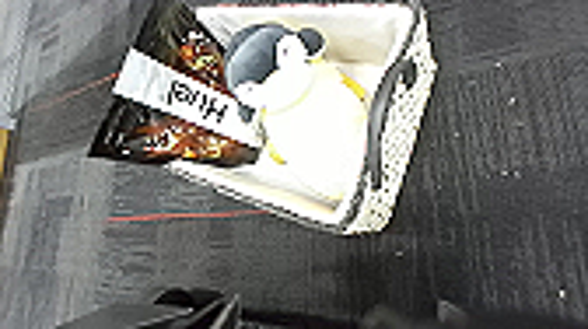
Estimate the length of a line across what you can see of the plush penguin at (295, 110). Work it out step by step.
True span: about 13.6 cm
Edges: (267, 133), (341, 74)
Apparent span = sqrt((341 - 267)^2 + (133 - 74)^2) = 95 px
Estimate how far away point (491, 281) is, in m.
0.394
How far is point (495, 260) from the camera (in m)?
0.396
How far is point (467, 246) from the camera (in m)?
0.415
